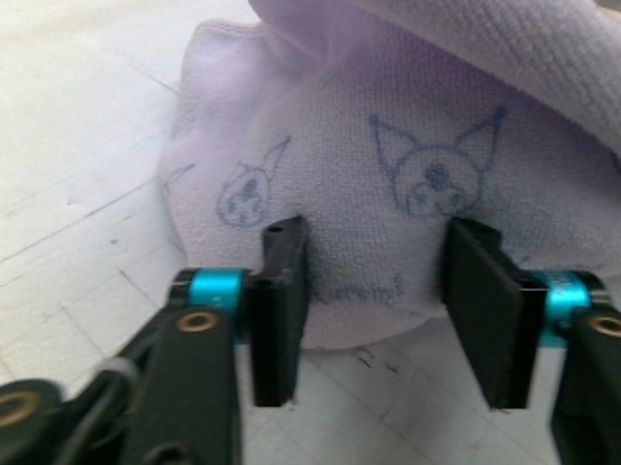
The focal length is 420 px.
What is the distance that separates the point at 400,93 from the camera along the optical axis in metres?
0.09

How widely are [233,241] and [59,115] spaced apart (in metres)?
0.14

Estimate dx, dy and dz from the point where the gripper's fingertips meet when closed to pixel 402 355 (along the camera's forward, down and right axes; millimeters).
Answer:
(14, 31, 11)

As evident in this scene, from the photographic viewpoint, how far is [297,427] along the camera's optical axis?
0.365 feet

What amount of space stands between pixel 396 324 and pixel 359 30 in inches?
2.89

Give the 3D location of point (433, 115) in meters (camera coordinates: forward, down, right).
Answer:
(0.091, -0.026, 0.027)

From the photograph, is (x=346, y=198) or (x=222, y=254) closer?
(x=346, y=198)

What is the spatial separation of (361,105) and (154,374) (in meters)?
0.07

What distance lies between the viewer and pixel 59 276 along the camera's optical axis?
14.2cm

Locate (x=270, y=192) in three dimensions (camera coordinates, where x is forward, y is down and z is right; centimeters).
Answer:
(10.8, -1.0, -1.0)

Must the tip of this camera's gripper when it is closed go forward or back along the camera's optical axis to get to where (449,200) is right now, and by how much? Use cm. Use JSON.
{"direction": "back", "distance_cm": 1.8}

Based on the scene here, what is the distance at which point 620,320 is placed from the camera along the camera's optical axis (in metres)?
0.07

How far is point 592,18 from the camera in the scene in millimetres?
69

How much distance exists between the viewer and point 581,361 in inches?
2.51

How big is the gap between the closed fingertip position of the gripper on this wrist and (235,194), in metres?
0.04

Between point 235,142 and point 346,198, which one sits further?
point 235,142

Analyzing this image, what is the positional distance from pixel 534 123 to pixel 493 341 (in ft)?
0.15

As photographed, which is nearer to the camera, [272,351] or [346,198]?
[272,351]

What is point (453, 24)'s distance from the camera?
7.3 cm

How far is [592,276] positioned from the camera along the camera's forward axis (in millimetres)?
77

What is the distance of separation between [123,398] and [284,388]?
1.05 inches

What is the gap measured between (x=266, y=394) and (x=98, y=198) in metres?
0.12

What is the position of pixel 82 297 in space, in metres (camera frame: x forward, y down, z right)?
(0.137, 0.021, -0.072)

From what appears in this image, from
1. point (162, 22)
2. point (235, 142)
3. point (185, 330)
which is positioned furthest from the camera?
point (162, 22)

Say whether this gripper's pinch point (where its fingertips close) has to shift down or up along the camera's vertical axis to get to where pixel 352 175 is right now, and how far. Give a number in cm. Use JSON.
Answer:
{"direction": "up", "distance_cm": 1.9}

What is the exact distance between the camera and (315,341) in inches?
4.45

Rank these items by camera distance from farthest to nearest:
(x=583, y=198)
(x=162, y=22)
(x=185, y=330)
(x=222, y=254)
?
(x=162, y=22) > (x=222, y=254) > (x=583, y=198) > (x=185, y=330)
